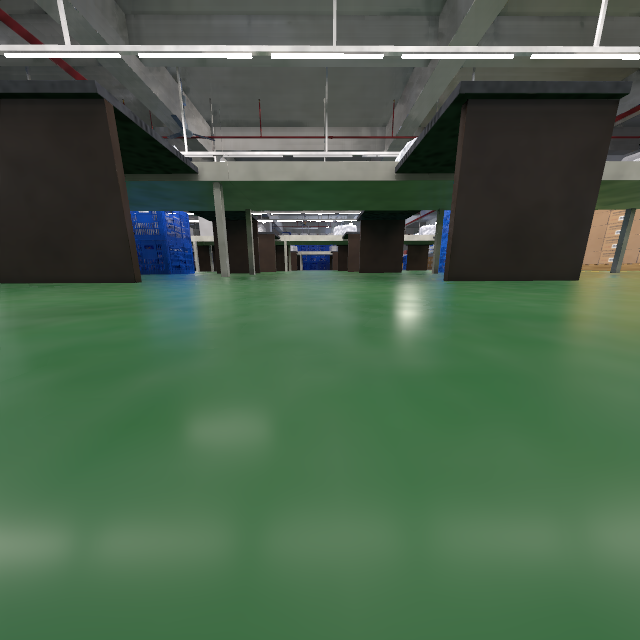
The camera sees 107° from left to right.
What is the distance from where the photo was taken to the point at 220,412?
95 mm

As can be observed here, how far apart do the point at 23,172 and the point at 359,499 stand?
5.366 feet

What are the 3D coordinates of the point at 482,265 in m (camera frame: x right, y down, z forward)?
(0.725, -0.243, 1.046)

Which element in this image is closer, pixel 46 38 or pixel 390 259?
pixel 390 259

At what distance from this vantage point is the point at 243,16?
12.200 ft

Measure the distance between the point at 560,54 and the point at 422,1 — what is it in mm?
2536

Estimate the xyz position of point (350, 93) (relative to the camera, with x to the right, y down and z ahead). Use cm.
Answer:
(70.2, -521.0, 539.4)

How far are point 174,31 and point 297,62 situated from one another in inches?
77.51

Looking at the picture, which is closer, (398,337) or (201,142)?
(398,337)

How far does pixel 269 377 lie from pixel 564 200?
1.471 meters

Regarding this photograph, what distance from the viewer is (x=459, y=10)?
3.215m

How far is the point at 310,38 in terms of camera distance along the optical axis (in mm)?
3787

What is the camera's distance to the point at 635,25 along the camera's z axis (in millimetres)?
3790

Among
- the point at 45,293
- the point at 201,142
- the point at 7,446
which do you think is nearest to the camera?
the point at 7,446

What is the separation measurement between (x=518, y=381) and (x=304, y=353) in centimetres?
12.0

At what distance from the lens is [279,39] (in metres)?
3.786

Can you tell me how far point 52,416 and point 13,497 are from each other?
0.144 feet

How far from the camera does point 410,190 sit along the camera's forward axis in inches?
72.93

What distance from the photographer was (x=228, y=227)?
3162mm

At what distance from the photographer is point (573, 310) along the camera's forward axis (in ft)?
1.050

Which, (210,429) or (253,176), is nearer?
(210,429)

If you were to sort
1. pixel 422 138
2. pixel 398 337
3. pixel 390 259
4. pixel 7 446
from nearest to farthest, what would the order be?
pixel 7 446 → pixel 398 337 → pixel 422 138 → pixel 390 259

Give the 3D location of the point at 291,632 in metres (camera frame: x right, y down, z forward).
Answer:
(-0.005, 0.050, 0.038)
